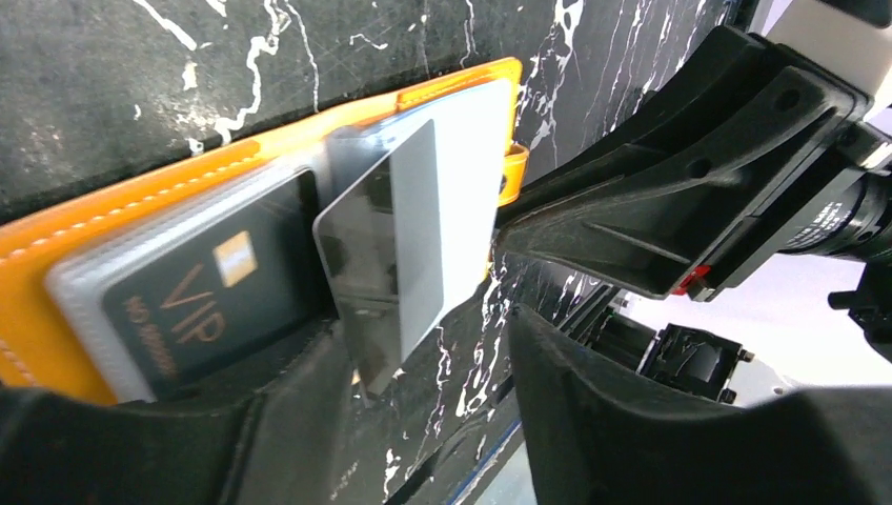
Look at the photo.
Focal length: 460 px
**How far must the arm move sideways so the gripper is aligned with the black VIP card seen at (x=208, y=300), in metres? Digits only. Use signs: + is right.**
-0.045

